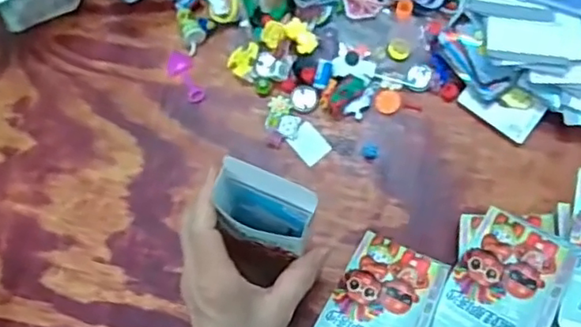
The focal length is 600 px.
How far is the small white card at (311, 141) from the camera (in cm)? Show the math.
Endpoints: (299, 124), (327, 155)
Real size ≈ 3.4 cm
Size in the image = √((327 - 299)² + (155 - 124)²) = 42 px
Distance = focal length × real size / size in the image = 600 × 3.4 / 42 = 48.6 cm
